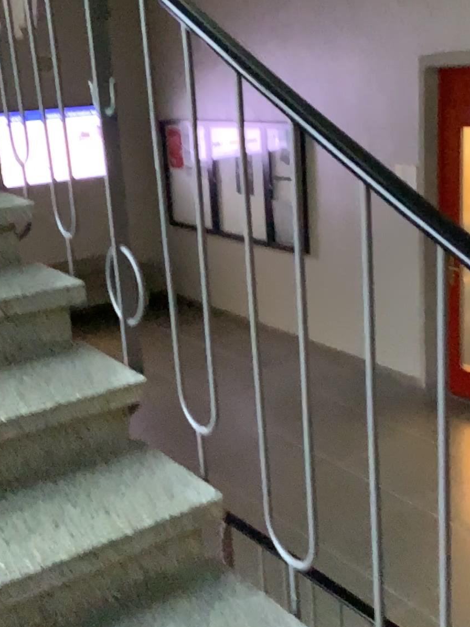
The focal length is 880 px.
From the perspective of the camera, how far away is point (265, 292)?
149 centimetres

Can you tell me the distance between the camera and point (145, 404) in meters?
1.99

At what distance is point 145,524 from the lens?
1612mm

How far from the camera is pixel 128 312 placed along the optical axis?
1939mm

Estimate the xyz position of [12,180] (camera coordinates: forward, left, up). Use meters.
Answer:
(2.08, 0.53, 0.32)

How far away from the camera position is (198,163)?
1.56m

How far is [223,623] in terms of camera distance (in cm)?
157

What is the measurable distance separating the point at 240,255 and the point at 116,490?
570 millimetres

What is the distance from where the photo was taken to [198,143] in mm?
1553

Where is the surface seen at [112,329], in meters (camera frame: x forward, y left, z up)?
(2.14, 0.30, -0.04)

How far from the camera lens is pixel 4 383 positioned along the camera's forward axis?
6.33 ft

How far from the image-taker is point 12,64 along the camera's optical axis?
7.52 ft

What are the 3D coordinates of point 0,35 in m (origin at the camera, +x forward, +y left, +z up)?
(2.33, 0.62, 0.74)
